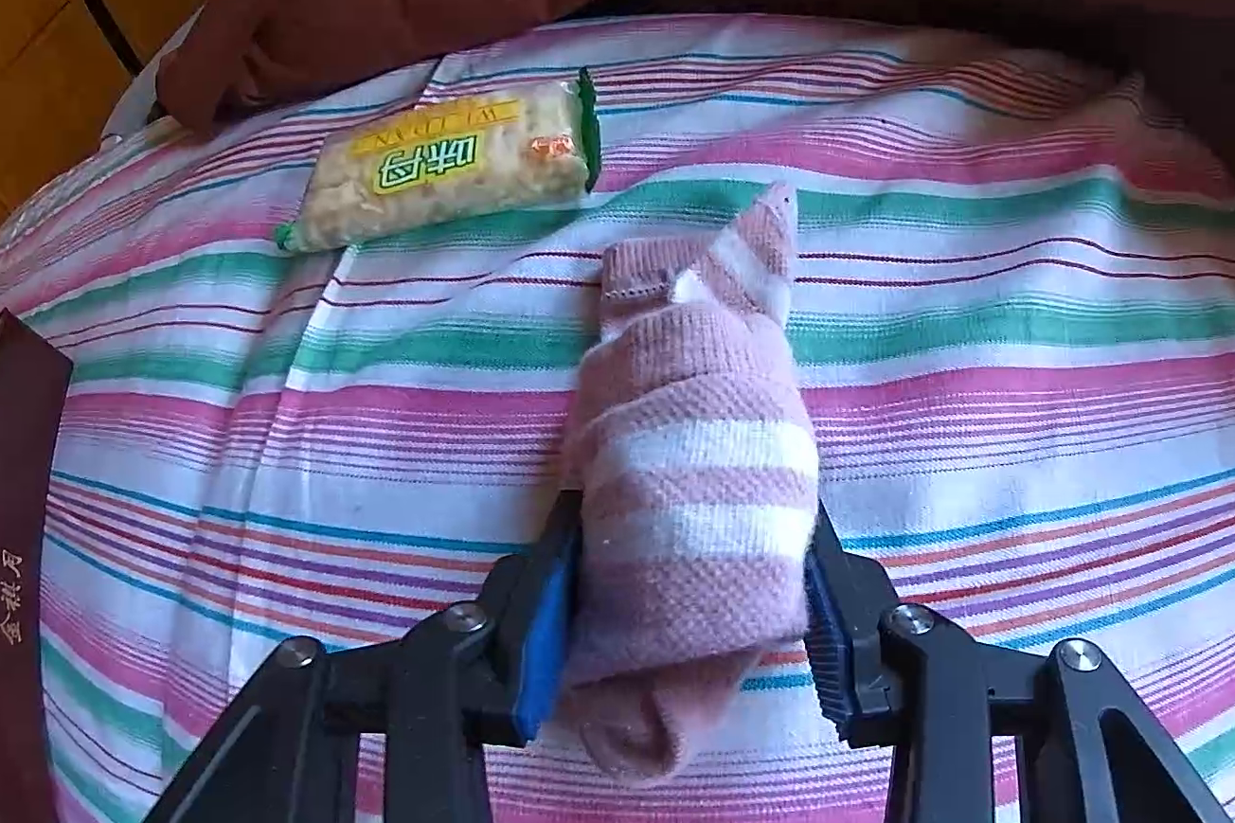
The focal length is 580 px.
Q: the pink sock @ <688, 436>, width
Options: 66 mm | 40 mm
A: 40 mm
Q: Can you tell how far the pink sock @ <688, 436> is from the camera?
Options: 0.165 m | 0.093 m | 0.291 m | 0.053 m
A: 0.093 m
